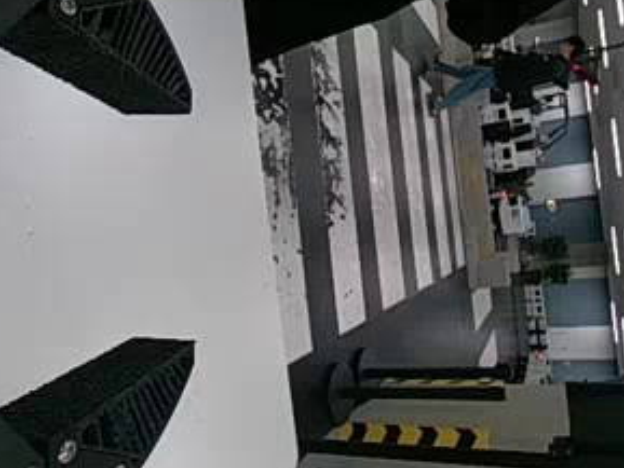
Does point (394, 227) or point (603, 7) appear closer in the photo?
point (394, 227)

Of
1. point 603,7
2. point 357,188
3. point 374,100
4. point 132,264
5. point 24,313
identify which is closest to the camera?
point 24,313

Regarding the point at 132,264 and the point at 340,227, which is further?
the point at 340,227

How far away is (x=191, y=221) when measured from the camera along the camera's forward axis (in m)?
0.631

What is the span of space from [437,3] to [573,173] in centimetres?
839.2

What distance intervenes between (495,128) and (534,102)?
1611 mm

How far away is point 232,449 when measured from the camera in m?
0.659

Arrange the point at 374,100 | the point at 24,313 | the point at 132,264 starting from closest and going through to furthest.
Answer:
1. the point at 24,313
2. the point at 132,264
3. the point at 374,100

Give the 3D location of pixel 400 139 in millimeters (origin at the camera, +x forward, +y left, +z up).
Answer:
(4129, -797, 852)

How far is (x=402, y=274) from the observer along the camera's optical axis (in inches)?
149.03

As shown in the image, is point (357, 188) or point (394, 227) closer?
point (357, 188)

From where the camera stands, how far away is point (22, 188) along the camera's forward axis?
44.8 centimetres

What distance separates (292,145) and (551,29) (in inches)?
523.90

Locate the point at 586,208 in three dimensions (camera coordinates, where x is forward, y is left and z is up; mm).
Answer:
(12277, -7626, 717)

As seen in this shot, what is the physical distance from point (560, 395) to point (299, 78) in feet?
7.552

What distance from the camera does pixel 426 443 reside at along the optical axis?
2.253 metres

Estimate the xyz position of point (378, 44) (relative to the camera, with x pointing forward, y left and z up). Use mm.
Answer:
(3842, -562, 1589)

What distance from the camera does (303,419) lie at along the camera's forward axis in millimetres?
2260

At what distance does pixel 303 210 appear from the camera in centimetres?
245.5

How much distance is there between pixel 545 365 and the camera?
1146.8cm

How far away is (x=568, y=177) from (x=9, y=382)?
14.209m

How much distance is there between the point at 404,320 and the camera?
145.98 inches

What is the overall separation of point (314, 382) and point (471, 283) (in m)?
4.537
